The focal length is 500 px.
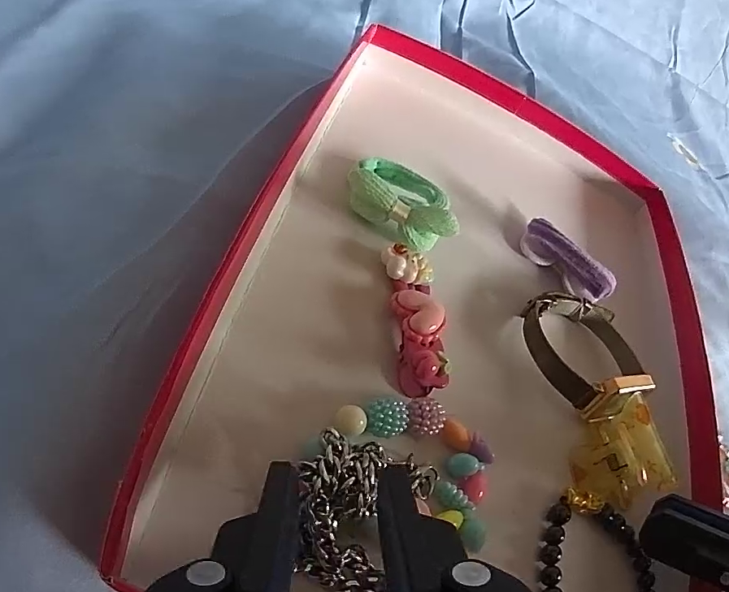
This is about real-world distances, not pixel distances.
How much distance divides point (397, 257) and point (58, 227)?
0.128 metres

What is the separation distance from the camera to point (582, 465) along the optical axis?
17.2 centimetres

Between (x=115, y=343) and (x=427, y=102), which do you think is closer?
(x=115, y=343)

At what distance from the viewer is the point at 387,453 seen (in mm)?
145

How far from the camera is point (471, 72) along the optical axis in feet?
0.877

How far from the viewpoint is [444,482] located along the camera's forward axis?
0.486 feet

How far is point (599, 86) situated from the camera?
16.01 inches

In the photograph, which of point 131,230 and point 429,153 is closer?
point 131,230

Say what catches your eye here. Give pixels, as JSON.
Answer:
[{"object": "silver chain", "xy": [340, 517]}]

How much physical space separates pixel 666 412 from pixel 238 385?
19.5 centimetres

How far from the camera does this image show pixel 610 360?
21.1cm

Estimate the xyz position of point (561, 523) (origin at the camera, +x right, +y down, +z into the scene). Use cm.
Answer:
(7.2, 7.9, 15.5)

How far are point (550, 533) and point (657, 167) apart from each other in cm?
32.1

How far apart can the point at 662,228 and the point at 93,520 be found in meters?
0.322

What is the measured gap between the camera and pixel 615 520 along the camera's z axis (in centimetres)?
16.1

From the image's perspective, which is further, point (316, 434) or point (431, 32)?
point (431, 32)

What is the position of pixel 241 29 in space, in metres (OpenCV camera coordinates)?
(-0.078, -0.180, 0.293)

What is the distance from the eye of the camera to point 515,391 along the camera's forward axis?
0.182m
